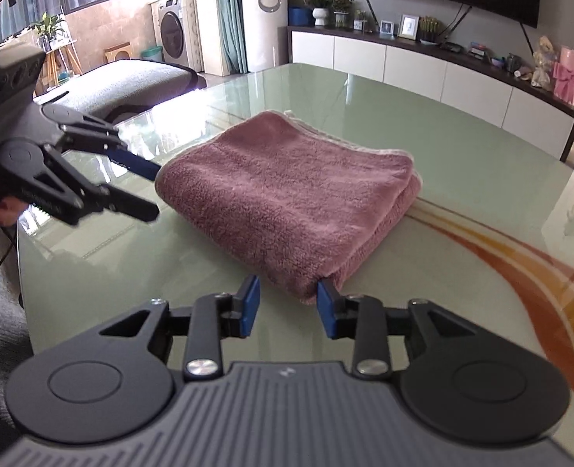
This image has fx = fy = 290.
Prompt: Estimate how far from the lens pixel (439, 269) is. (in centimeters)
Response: The camera is 21.1 centimeters from pixel (439, 269).

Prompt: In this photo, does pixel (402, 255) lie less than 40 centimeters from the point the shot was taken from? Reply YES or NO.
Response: YES

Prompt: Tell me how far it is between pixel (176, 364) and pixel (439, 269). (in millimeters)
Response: Just about 203 millimeters.

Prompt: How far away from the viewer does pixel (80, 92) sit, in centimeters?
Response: I'd estimate 80.8 centimeters.

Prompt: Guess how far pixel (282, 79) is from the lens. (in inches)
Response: I'd estimate 21.4 inches.

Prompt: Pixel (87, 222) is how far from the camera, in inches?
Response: Maybe 10.2 inches.

